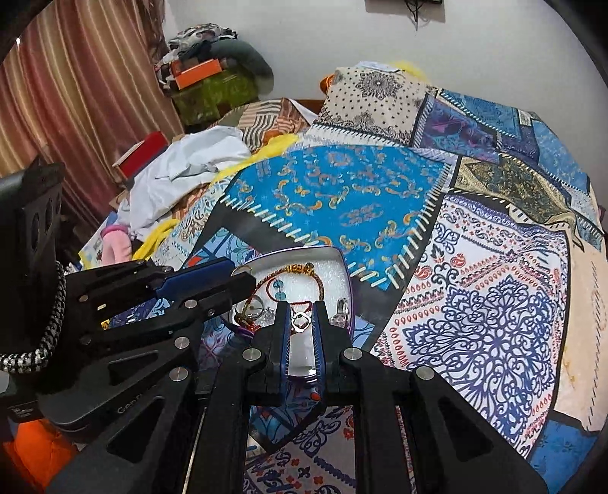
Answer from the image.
The range from the camera to pixel (476, 135) is 37.5 centimetres.
The distance separating pixel (113, 196) and pixel (439, 251) is roughly 178.7 centimetres.
The estimated depth of pixel (207, 410) from the camera is 5.2 centimetres.
Pixel (138, 370) sits 7.3 centimetres from the camera.
Along the depth axis, pixel (113, 196) lies beyond pixel (439, 251) by 105.1 centimetres.
